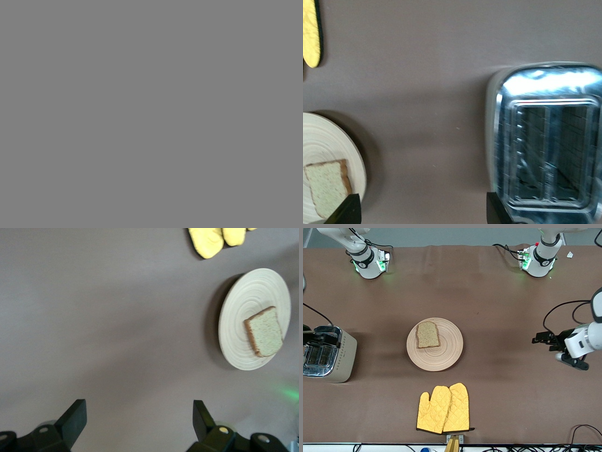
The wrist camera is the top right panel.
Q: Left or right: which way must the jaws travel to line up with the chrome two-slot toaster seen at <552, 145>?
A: Right.
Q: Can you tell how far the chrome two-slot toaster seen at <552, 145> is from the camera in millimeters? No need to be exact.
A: ~290 millimetres.
